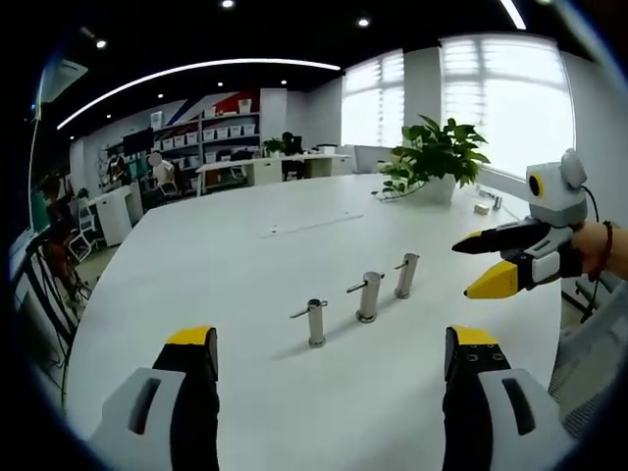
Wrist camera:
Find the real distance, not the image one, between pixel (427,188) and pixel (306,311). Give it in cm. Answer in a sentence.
In the real scene, pixel (427,188) and pixel (306,311) are separated by 74.8 centimetres, point to point.

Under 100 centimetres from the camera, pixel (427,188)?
yes

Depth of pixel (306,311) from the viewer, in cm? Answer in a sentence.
Measured from the camera, pixel (306,311) is 18.3 centimetres away.

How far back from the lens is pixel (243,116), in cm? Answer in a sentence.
Relative to the camera, pixel (243,116) sits at a depth of 425.2 centimetres.

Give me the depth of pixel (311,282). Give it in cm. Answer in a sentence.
The range from the camera to pixel (311,282) is 31.5 centimetres.

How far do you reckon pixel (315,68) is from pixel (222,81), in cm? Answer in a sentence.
The straight-line distance between pixel (315,68) and pixel (222,81) is 240.1 centimetres.

